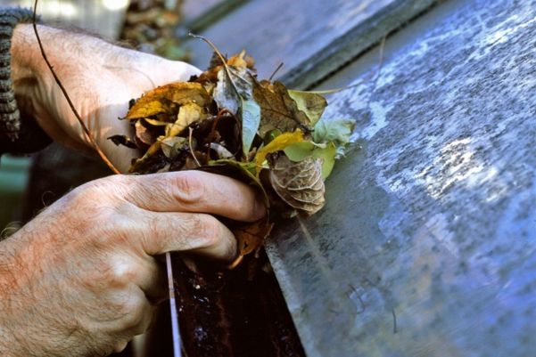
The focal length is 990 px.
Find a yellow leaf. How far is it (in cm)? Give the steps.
Location: (169, 100)
Edge pixels: (128, 110), (205, 90)
Size in the image = sqrt((205 - 128)^2 + (110 - 90)^2) = 80 px
True size ≈ 5.3 cm
Depth = focal length * true size / size in the image = 990 * 5.3 / 80 = 65.6 cm
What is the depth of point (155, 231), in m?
0.613
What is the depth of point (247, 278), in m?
0.615
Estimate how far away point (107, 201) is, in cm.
63.3
